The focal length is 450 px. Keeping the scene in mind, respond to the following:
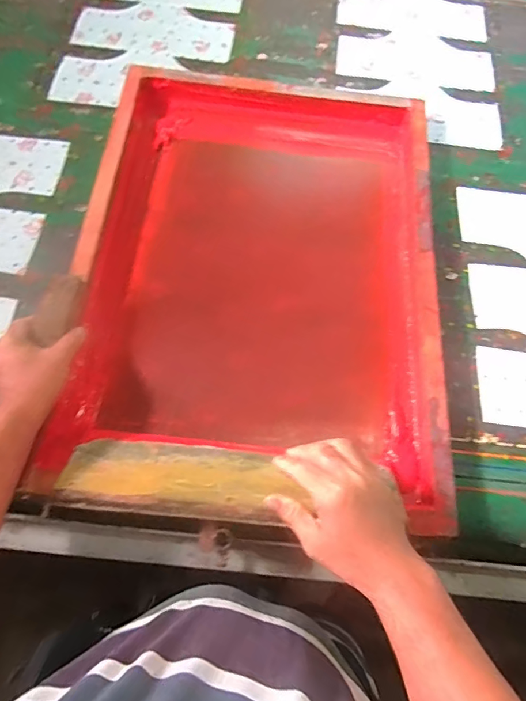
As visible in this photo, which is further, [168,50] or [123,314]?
[168,50]

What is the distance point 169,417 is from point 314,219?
16.02 inches

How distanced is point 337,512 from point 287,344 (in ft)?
0.962

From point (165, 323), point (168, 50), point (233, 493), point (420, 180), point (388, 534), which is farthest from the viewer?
point (168, 50)

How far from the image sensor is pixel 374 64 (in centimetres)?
89.6

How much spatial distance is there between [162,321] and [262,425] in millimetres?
211

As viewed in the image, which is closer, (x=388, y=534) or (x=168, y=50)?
(x=388, y=534)

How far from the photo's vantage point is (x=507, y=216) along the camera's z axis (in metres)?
0.759

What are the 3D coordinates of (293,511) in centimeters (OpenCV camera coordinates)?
(3.0, 15.8, 44.4)

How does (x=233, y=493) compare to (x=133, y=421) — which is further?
(x=133, y=421)

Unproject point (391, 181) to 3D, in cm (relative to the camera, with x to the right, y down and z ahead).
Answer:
(22.1, -29.1, 76.5)

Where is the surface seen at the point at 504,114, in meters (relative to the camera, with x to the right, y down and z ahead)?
(0.465, -0.453, 0.850)

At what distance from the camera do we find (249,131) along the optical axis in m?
0.809

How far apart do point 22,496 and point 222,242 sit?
0.456m

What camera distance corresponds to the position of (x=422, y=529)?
1.761 ft

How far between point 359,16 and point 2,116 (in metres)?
0.756

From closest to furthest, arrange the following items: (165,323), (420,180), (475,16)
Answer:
(165,323) < (420,180) < (475,16)

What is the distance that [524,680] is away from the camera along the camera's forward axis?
1.410m

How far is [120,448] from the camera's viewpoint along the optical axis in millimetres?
547

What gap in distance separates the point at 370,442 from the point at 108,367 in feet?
1.218

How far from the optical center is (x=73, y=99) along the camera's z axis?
82.2cm

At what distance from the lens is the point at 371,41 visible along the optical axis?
922 mm

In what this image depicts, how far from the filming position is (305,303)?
68.9cm
